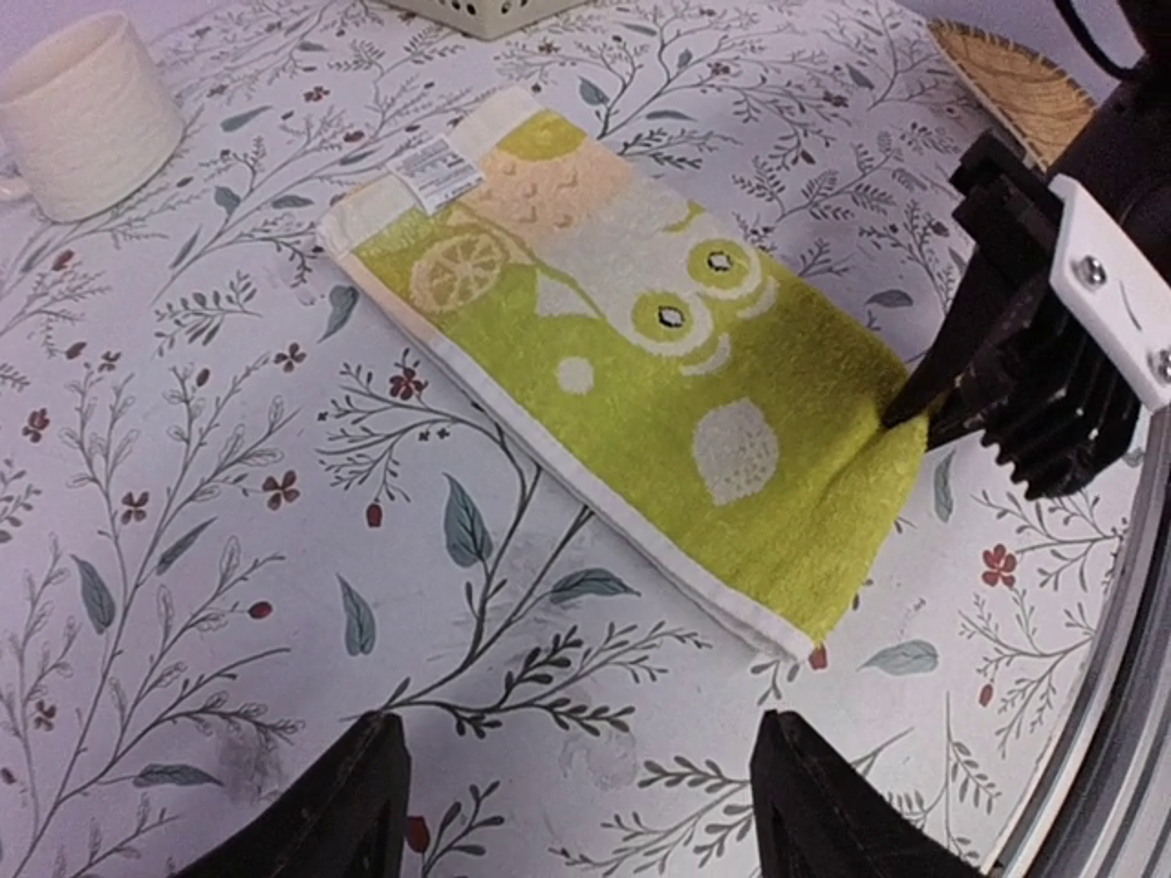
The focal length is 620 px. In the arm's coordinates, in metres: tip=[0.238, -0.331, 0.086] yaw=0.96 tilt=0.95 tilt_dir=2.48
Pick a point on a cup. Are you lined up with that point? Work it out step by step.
Cup: pixel (92, 123)
Spot straight below the gripper: (564, 745)
Offset right in the picture ~ -0.240 m
Offset up in the picture ~ 0.240 m
Picture right, in the arm's axes = (cos(yaw), sin(yaw)) = (cos(0.96), sin(0.96)) = (0.574, 0.819)
Picture up, in the arm's axes = (-sin(yaw), cos(yaw)) = (-0.819, 0.574)
Move = offset right * picture right + offset up * picture up = -0.240 * (0.574, 0.819) + 0.240 * (-0.819, 0.574) = (-0.334, -0.059) m
Target = tip + move = (0.238, -0.331) + (-0.334, -0.059) = (-0.096, -0.390) m
Distance to move = sqrt((-0.334)**2 + (-0.059)**2) = 0.339 m
Lined up (within 0.02 m)? 0.339 >= 0.02, so no
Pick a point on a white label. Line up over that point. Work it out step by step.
White label: pixel (436, 174)
Spot straight below the gripper: (564, 745)
Offset right in the picture ~ -0.057 m
Offset up in the picture ~ 0.212 m
Picture right, in the arm's axes = (cos(yaw), sin(yaw)) = (cos(0.96), sin(0.96)) = (0.574, 0.819)
Picture up, in the arm's axes = (-sin(yaw), cos(yaw)) = (-0.819, 0.574)
Move = offset right * picture right + offset up * picture up = -0.057 * (0.574, 0.819) + 0.212 * (-0.819, 0.574) = (-0.206, 0.075) m
Target = tip + move = (0.238, -0.331) + (-0.206, 0.075) = (0.032, -0.256) m
Distance to move = sqrt((-0.206)**2 + 0.075**2) = 0.219 m
Lined up before the move (within 0.02 m)? 0.219 >= 0.02, so no
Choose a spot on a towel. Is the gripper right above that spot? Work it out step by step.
Towel: pixel (688, 385)
Spot straight below the gripper: (564, 745)
Offset right in the picture ~ 0.041 m
Offset up in the picture ~ 0.114 m
Picture right, in the arm's axes = (cos(yaw), sin(yaw)) = (cos(0.96), sin(0.96)) = (0.574, 0.819)
Picture up, in the arm's axes = (-sin(yaw), cos(yaw)) = (-0.819, 0.574)
Move = offset right * picture right + offset up * picture up = 0.041 * (0.574, 0.819) + 0.114 * (-0.819, 0.574) = (-0.070, 0.099) m
Target = tip + move = (0.238, -0.331) + (-0.070, 0.099) = (0.168, -0.232) m
Distance to move = sqrt((-0.070)**2 + 0.099**2) = 0.121 m
Lined up (within 0.02 m)? 0.121 >= 0.02, so no
